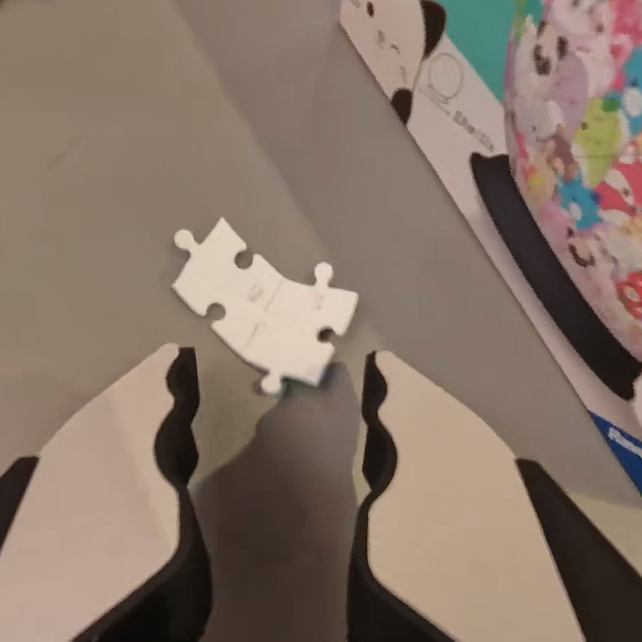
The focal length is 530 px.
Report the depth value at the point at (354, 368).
Relative to the camera, the point at (354, 368) sits at a depth of 161 mm.

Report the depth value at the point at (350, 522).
Relative to the camera, the point at (350, 522) sits at a depth of 146 mm.

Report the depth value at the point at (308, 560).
Relative to the camera, the point at (308, 560) sits at a depth of 141 mm.

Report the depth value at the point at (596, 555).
Relative to the camera, the point at (596, 555) sits at a depth of 73 mm.

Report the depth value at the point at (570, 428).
Relative to the camera, the point at (570, 428) sits at a depth of 168 mm.

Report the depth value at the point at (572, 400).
Relative to the camera, the point at (572, 400) sits at a depth of 171 mm.

